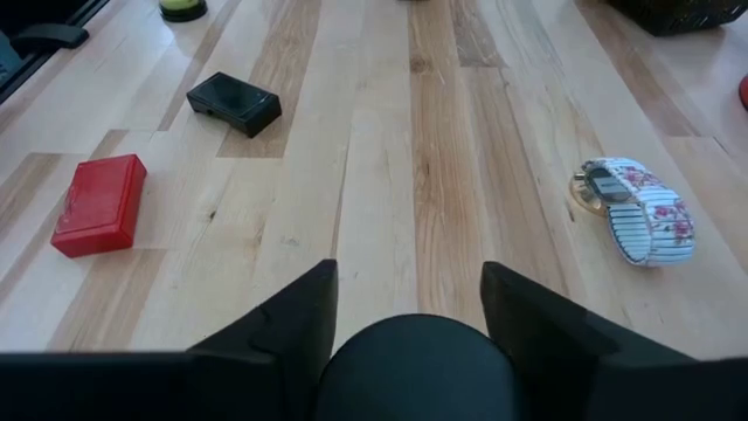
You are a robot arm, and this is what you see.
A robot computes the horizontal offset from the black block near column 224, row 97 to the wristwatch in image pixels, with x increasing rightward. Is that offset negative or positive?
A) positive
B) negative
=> A) positive
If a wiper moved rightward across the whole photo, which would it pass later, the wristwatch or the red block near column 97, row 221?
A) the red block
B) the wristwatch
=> B) the wristwatch
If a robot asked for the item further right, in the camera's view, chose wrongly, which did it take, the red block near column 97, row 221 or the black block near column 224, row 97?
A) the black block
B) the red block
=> B) the red block
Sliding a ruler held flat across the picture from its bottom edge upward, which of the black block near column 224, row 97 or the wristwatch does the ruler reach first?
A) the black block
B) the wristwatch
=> B) the wristwatch
